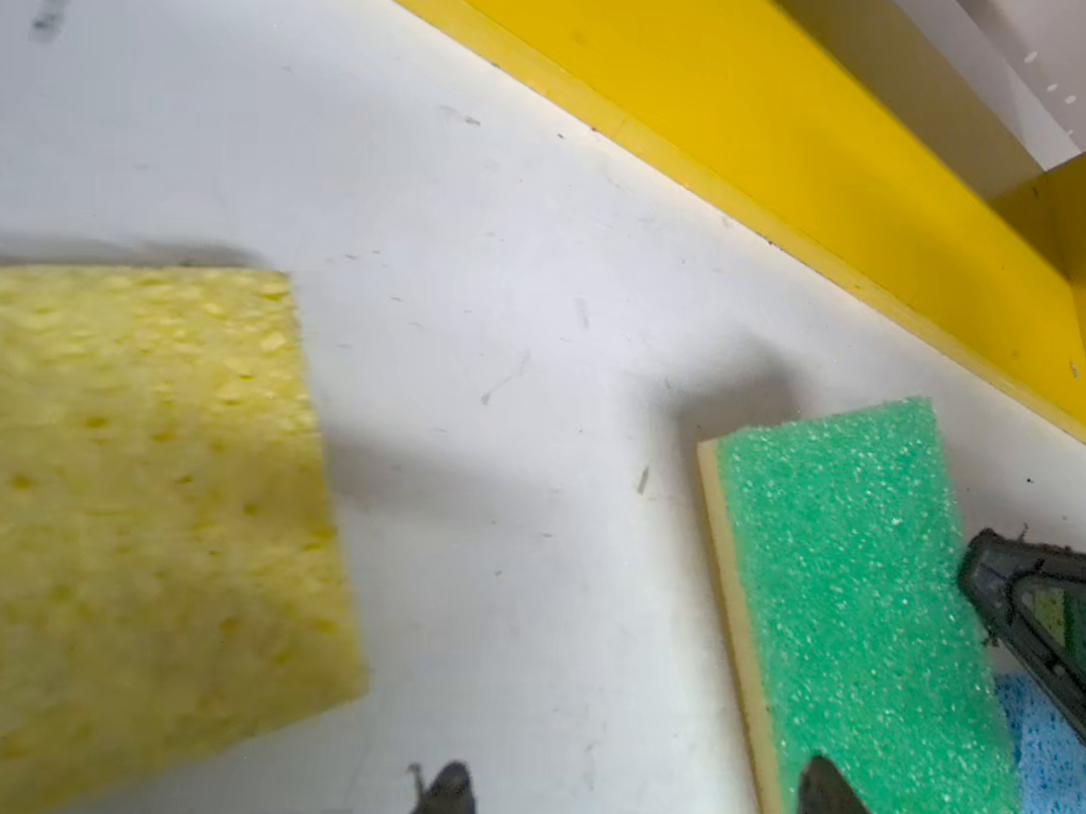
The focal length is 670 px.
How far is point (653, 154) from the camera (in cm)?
22.5
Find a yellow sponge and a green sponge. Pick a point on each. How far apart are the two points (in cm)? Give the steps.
Yellow sponge: at (21, 587), depth ≈ 9.4 cm
Green sponge: at (865, 681), depth ≈ 17.7 cm
Offset in the image plane ≈ 15.5 cm
Depth offset = 17.7 - 9.4 = 8.3 cm
Total distance = √(offset in the image plane² + depth offset²) = √(15.5² + 8.3²) = 17.6 cm
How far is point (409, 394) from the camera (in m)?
0.153
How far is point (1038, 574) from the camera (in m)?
0.180
